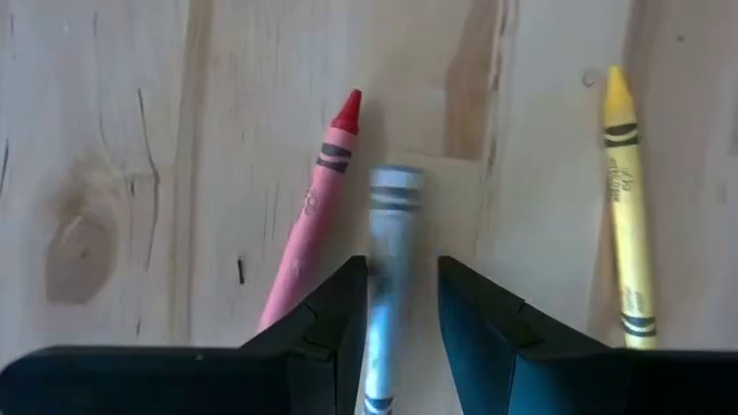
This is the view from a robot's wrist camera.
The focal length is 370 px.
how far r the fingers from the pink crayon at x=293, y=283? Approximately 3.2 centimetres
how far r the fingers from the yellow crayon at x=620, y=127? Approximately 8.1 centimetres
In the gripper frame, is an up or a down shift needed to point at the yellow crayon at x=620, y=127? Up
